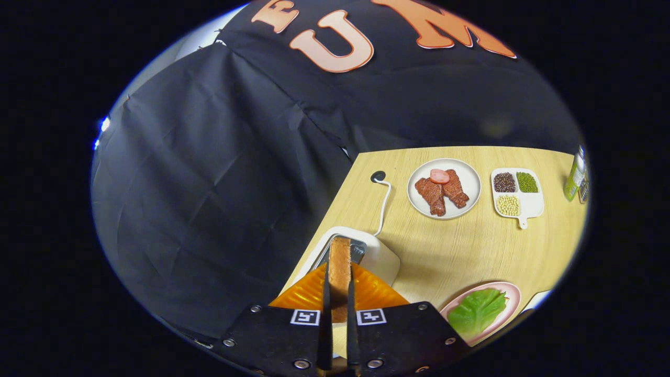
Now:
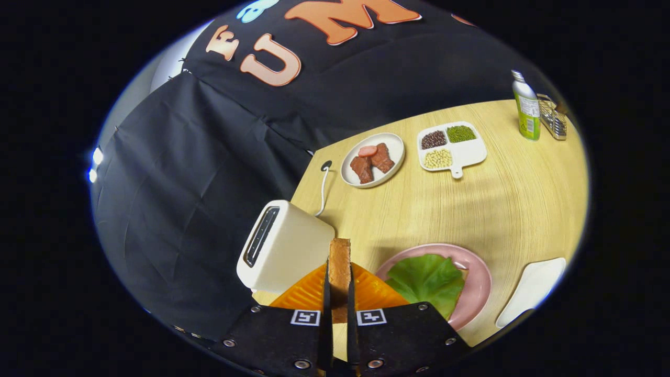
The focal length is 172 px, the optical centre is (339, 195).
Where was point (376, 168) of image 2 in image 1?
[448, 199]
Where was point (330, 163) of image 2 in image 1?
[382, 174]
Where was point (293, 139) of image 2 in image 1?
[331, 133]
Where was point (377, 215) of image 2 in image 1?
[447, 252]
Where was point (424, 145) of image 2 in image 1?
[497, 187]
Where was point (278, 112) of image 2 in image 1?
[321, 100]
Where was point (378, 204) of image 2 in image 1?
[450, 239]
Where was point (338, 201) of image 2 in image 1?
[400, 226]
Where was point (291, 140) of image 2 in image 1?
[327, 134]
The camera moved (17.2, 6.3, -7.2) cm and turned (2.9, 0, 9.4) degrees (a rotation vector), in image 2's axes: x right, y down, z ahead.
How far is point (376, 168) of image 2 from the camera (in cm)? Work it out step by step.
Match in image 1: (448, 199)
Lens distortion: too large to triangulate
Estimated depth ≈ 44.0 cm
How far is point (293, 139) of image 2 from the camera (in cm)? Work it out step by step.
Match in image 1: (331, 133)
Lens distortion: too large to triangulate
Estimated depth ≈ 96.2 cm
